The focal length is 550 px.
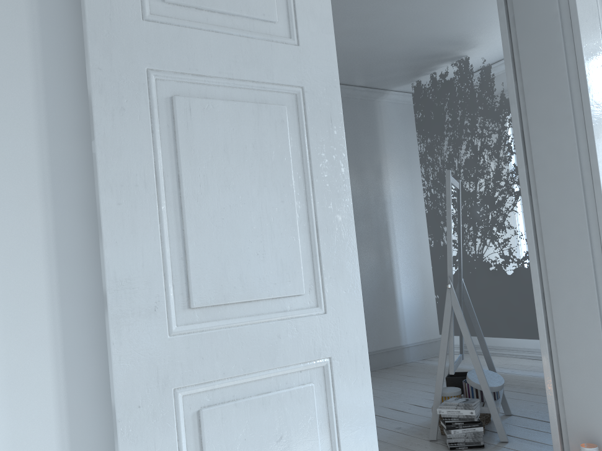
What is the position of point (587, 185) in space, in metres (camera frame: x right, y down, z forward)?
(1.19, -0.17, 2.27)

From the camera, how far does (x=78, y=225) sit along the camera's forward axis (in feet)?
3.95

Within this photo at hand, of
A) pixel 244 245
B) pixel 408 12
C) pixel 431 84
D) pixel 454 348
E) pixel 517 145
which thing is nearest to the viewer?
pixel 244 245

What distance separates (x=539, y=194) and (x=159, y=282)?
186 centimetres

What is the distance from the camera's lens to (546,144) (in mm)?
2403

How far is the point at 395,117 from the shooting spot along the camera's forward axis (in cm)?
589

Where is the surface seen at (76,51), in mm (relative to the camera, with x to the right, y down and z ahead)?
(-505, -392, 1252)

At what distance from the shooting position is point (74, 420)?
3.77 feet

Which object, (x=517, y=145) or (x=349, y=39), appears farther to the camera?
(x=349, y=39)

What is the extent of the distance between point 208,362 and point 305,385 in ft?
0.89

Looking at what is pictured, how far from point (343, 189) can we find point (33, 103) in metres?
0.77

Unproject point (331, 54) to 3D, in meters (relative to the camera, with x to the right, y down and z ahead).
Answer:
(0.08, -0.48, 1.54)

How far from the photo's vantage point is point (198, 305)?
1246 mm

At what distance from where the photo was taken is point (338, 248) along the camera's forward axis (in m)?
1.47

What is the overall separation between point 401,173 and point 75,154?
4.89 meters

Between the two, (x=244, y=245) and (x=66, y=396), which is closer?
(x=66, y=396)

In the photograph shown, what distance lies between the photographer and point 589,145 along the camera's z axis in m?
2.24

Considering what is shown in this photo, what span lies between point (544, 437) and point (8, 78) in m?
2.94

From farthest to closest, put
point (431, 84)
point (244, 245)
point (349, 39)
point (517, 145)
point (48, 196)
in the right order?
point (431, 84), point (349, 39), point (517, 145), point (244, 245), point (48, 196)

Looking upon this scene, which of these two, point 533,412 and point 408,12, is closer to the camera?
point 533,412

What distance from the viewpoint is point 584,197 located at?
2271 millimetres

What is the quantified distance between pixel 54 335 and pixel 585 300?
6.70 ft

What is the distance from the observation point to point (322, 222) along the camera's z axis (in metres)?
1.45
